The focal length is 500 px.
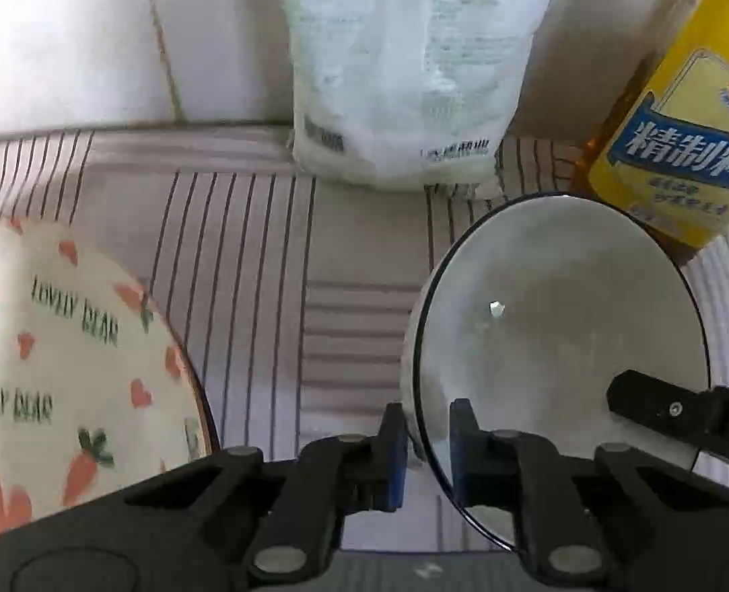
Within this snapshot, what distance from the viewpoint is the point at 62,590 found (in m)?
0.049

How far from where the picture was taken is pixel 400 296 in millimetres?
263

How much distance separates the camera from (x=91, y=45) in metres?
0.243

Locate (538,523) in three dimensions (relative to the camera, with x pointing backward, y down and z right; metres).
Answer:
(-0.067, 0.034, 0.026)

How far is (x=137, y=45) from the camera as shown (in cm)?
24.8

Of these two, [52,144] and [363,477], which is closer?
[363,477]

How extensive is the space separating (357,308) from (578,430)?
0.127m

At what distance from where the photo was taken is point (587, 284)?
18.5cm

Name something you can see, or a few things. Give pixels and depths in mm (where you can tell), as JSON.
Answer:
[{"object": "yellow-labelled cooking wine bottle", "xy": [728, 111]}, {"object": "white salt bag", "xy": [413, 44]}, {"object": "large carrot-and-heart plate", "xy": [21, 365]}, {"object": "tiled wall", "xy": [47, 17], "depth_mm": 220}, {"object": "counter", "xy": [353, 259], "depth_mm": 274}]

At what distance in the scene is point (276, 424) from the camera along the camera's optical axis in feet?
0.751

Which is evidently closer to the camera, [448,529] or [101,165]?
[448,529]

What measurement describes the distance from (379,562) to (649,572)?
0.037m

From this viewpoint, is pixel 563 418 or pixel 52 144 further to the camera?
pixel 52 144

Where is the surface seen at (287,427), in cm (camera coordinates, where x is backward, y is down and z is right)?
(-22.8, 6.1, -3.7)

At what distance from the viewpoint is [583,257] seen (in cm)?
18.2

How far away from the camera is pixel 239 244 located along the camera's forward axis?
0.907 ft

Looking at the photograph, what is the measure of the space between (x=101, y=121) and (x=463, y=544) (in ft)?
1.097
